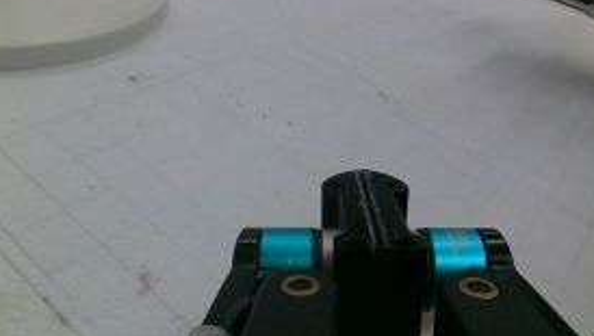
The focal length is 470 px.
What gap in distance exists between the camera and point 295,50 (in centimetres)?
32.7

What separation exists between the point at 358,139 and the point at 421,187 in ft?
0.14

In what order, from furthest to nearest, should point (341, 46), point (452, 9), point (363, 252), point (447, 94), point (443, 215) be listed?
point (452, 9), point (341, 46), point (447, 94), point (443, 215), point (363, 252)

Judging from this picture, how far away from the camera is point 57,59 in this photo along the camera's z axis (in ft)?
0.86

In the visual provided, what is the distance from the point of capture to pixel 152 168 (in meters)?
0.21

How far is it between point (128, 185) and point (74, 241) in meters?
0.04

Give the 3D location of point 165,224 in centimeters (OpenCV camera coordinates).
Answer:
(-5.1, 2.2, 18.6)

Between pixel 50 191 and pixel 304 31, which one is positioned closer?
pixel 50 191

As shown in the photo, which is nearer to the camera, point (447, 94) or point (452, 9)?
point (447, 94)

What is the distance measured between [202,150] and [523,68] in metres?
0.29

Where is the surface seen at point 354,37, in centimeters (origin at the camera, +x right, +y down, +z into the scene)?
(4.4, -9.9, 36.3)

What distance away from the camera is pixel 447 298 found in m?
0.07

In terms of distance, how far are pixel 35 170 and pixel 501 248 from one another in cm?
18.5

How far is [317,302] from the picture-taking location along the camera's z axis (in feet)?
0.21

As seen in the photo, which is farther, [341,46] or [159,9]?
[341,46]

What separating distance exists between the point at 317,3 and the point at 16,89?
253mm

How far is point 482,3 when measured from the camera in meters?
0.50

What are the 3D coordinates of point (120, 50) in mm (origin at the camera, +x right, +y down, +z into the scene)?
(-104, -69, 285)

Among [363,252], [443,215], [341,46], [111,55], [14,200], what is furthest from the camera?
[341,46]

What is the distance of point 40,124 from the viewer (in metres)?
0.22

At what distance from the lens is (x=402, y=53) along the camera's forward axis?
35.8 centimetres

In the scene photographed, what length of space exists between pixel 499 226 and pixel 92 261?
0.583 ft

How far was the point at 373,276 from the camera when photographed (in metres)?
0.08
